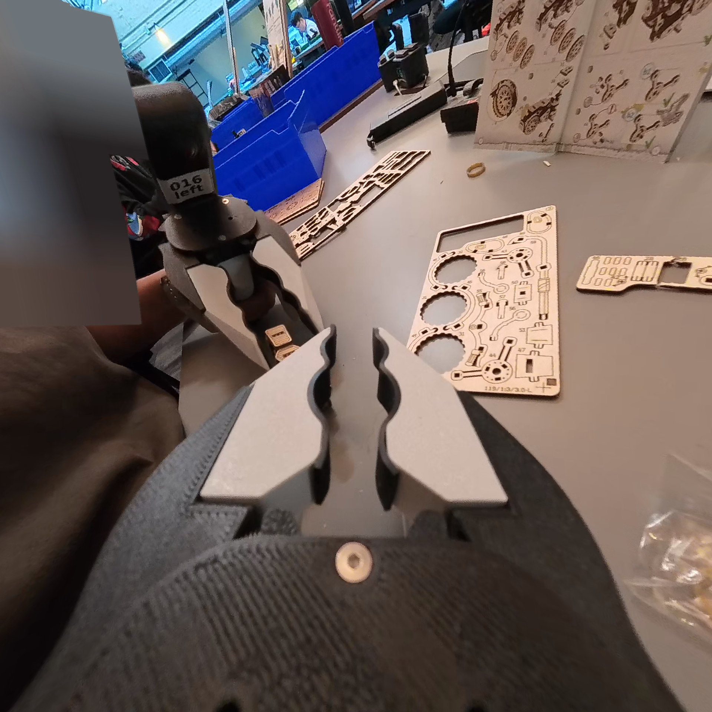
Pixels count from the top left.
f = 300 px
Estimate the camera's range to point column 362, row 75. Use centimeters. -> Roughly 78.9 centimeters from the viewpoint.
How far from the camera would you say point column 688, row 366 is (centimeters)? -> Point column 688, row 366 sits about 13.4 centimeters away.
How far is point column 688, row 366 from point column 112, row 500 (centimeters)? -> My estimate is 34.3 centimeters.
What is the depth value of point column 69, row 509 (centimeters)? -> It's 18.2 centimeters away.
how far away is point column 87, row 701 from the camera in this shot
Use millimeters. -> Looks like 37 millimeters.
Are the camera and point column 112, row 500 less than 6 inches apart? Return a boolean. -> False
